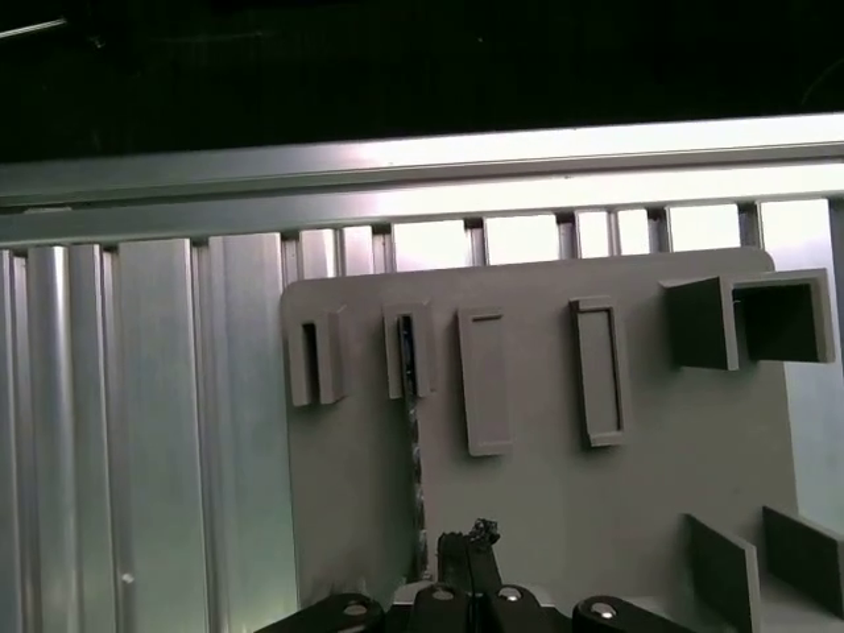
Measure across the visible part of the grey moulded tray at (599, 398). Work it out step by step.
Real span ≈ 20.7 cm
Edges: (291, 464), (789, 439)
Apparent span = √((789 − 291)² + (464 − 439)²) = 499 px
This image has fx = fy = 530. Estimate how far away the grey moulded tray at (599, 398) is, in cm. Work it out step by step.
Distance = focal length × real span ÷ apparent span = 530 × 20.7 ÷ 499 = 22.0 cm
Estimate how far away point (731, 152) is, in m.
0.22
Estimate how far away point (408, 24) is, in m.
0.96
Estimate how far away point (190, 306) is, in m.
0.22
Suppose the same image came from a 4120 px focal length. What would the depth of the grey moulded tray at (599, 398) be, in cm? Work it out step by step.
Distance = focal length × real span ÷ apparent span = 4120 × 20.7 ÷ 499 = 170.9 cm
